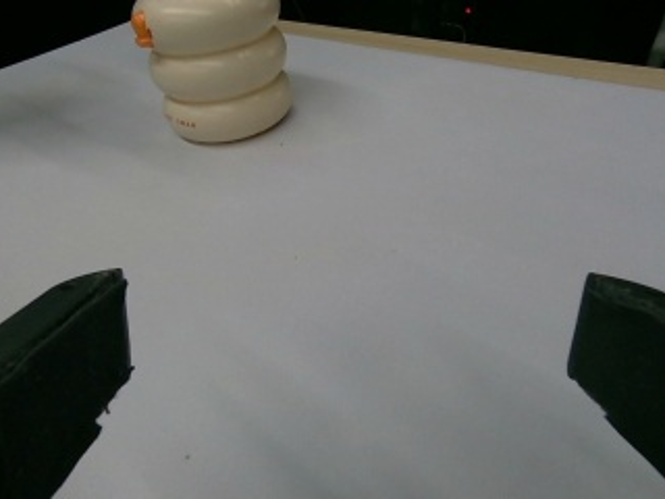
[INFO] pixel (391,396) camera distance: 0.18m
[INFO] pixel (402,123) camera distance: 0.34m
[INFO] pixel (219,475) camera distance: 0.16m
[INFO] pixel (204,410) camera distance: 0.18m
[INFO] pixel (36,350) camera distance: 0.06m
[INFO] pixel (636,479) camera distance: 0.15m
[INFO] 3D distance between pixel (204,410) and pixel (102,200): 0.19m
